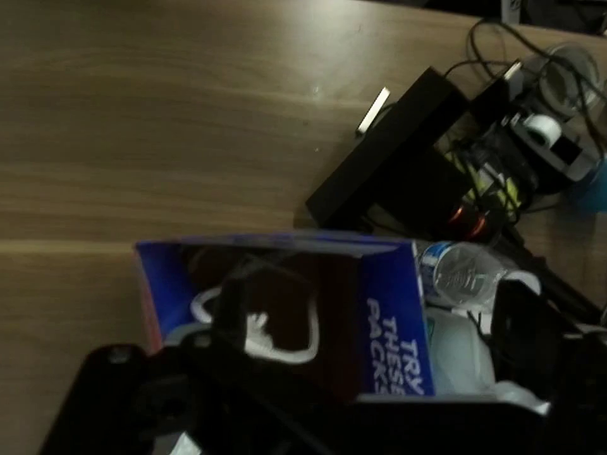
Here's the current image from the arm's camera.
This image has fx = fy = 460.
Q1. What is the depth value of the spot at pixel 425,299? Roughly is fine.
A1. 17 inches

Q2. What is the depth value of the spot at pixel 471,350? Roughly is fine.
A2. 17 inches

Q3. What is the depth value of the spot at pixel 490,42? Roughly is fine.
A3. 23 inches

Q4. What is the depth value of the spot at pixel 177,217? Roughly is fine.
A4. 19 inches

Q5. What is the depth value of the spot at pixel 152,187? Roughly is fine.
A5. 18 inches

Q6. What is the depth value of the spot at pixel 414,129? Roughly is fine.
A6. 17 inches

